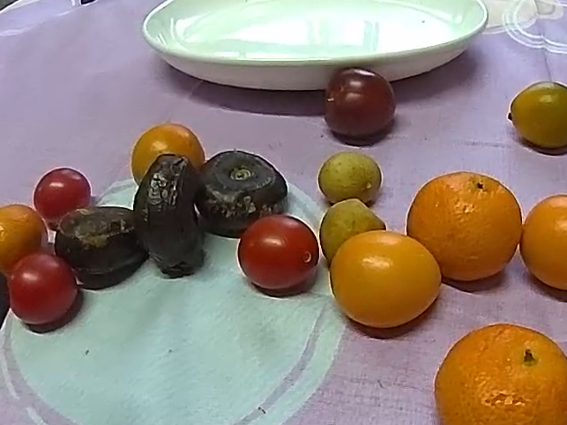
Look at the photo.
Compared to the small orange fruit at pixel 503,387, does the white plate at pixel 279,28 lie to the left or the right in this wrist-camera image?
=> left
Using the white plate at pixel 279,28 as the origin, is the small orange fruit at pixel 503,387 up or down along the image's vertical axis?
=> down
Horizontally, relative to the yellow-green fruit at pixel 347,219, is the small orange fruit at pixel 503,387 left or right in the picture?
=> right
